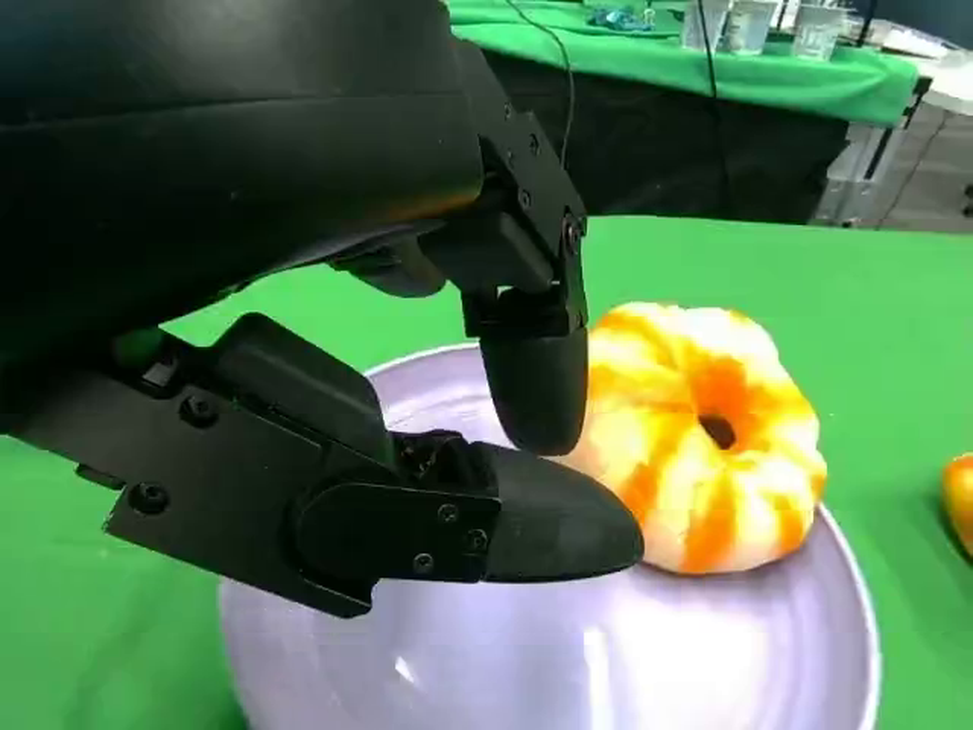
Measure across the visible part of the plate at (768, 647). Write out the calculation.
Real size ≈ 18.3 cm
Opposite edges: (222, 618), (873, 618)
Apparent size = 873 − 222 = 651 px
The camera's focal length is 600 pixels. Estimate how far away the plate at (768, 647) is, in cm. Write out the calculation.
Distance from the camera = focal length × real size ÷ apparent size = 600 × 18.3 ÷ 651 = 16.9 cm
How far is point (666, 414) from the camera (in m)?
0.20
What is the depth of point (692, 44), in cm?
74.6
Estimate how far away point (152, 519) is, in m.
0.08
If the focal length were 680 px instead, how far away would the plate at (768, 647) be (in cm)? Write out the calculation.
Distance from the camera = focal length × real size ÷ apparent size = 680 × 18.3 ÷ 651 = 19.1 cm
